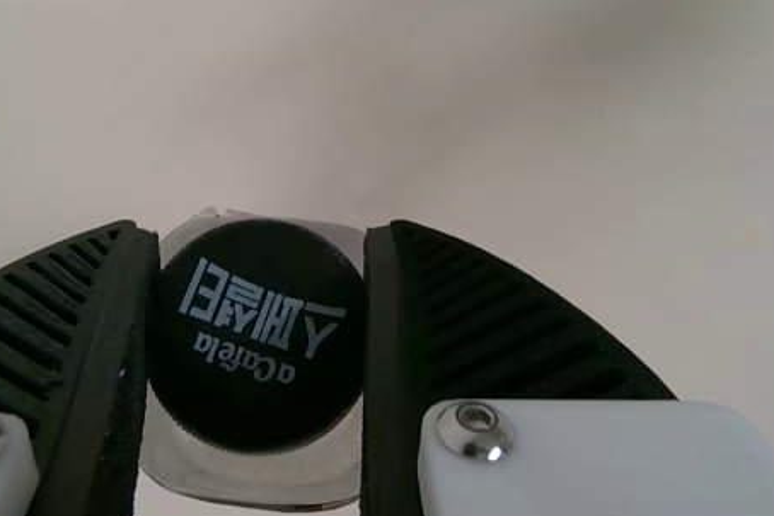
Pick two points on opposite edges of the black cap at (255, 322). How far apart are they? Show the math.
Physical size ≈ 3.8 cm
Opposite edges: (255, 220), (255, 452)
Size in the image = 452 - 220 = 232 px
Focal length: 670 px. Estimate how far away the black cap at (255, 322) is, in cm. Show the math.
Distance = focal length · physical size / size in the image = 670 · 3.8 / 232 = 11.0 cm
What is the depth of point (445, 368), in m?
0.085
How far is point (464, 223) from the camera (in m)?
0.365
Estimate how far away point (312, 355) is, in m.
0.109
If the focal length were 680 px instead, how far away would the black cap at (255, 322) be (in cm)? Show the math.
Distance = focal length · physical size / size in the image = 680 · 3.8 / 232 = 11.1 cm
